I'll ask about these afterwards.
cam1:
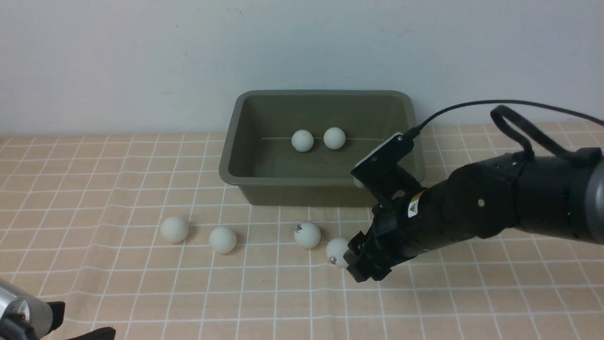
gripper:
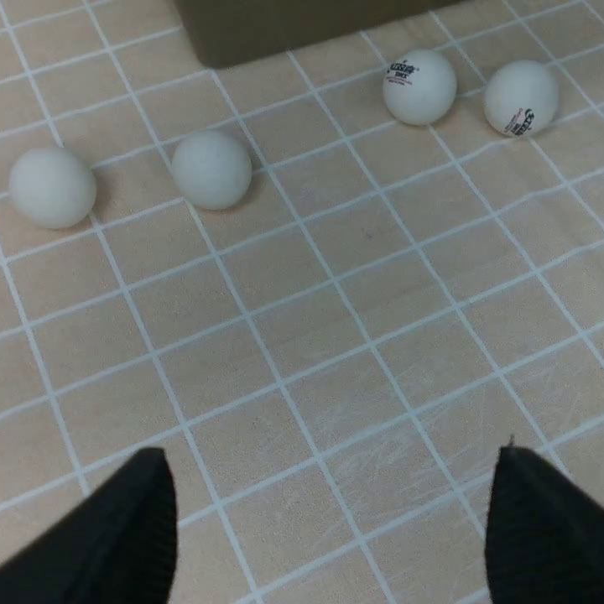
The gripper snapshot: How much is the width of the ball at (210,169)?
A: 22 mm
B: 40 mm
B: 40 mm
